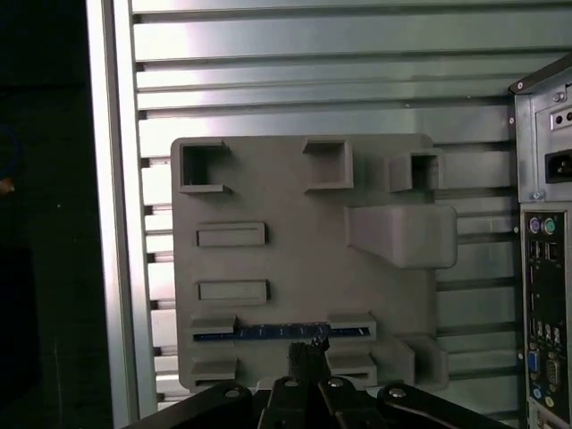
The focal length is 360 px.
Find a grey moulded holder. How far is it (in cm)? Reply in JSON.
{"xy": [197, 156], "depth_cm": 28.4}
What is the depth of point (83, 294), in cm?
108.7
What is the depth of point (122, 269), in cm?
29.7
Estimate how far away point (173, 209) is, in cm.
28.9
